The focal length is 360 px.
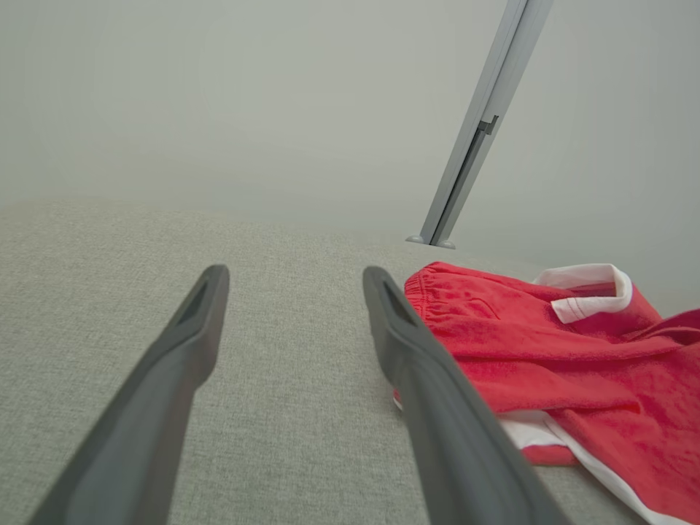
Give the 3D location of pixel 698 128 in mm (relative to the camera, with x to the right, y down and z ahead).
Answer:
(643, -247, 693)

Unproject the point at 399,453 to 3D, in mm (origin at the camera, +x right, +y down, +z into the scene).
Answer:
(29, 112, 215)

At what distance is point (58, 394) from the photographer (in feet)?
0.617

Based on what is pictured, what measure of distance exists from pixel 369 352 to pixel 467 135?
0.551 m

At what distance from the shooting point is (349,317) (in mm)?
302

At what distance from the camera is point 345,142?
0.675 metres

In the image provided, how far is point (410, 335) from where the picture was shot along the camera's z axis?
8.0cm

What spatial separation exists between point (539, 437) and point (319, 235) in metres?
0.295

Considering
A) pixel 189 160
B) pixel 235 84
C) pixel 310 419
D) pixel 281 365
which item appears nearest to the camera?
pixel 310 419

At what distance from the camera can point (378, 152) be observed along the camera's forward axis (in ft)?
2.260

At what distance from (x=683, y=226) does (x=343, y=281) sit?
84.9cm

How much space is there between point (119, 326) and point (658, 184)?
3.119ft

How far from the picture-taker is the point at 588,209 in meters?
0.777

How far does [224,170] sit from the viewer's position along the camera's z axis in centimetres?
69.0

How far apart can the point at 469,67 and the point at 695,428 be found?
0.578 metres

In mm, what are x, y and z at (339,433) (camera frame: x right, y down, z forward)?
(-7, 102, 215)

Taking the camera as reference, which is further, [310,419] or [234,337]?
[234,337]

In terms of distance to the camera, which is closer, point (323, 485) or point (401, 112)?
point (323, 485)

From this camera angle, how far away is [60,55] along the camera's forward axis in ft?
1.827

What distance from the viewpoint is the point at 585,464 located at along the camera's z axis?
22.3 centimetres

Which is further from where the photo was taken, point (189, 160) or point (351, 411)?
point (189, 160)

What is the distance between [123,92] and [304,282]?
57.1cm

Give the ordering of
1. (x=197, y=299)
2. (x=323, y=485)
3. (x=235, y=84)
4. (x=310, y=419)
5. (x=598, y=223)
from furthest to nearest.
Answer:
(x=598, y=223) → (x=235, y=84) → (x=310, y=419) → (x=323, y=485) → (x=197, y=299)
